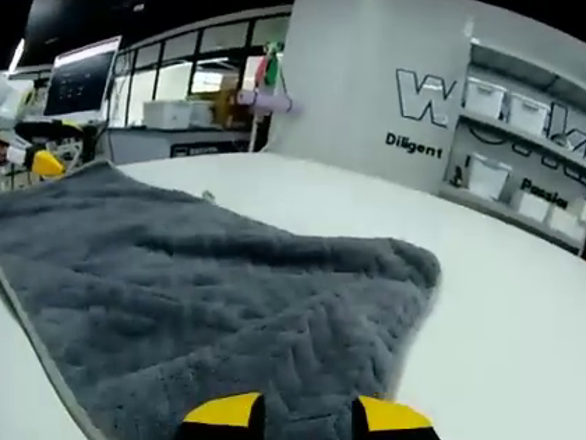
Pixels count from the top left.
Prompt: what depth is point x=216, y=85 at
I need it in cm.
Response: Approx. 406.2 cm

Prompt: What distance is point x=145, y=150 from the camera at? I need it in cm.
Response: Approx. 225.7 cm

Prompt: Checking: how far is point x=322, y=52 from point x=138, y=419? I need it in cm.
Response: Approx. 301.1 cm

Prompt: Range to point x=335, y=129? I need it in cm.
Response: Approx. 271.0 cm

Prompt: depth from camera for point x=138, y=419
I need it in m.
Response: Approx. 0.105 m

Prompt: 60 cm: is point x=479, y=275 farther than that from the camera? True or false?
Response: False

